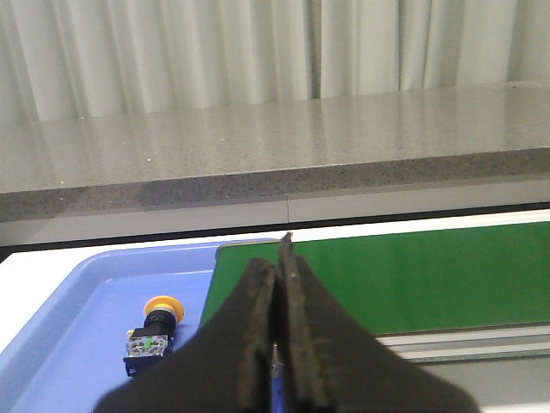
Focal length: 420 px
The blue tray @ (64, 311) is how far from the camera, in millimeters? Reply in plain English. The blue tray @ (64, 311) lies at roughly 447 mm from the camera.
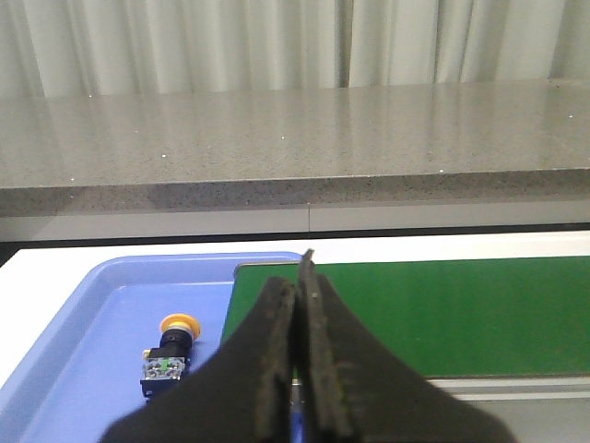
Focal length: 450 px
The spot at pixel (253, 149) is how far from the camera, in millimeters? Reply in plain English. The spot at pixel (253, 149) lies at roughly 717 mm from the camera.
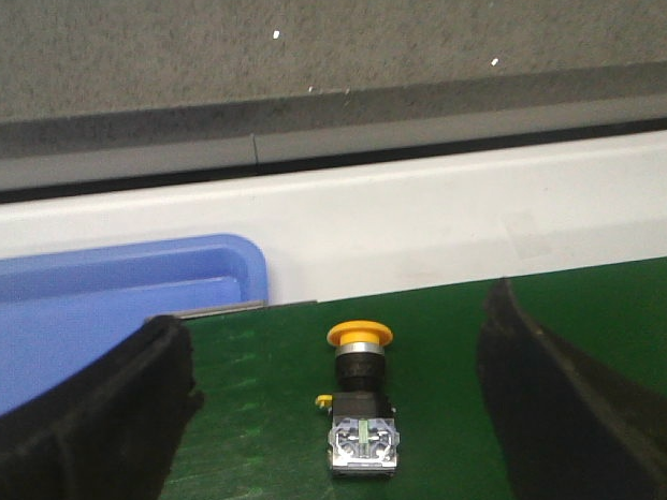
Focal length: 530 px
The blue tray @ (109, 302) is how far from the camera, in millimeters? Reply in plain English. The blue tray @ (109, 302) lies at roughly 416 mm from the camera.
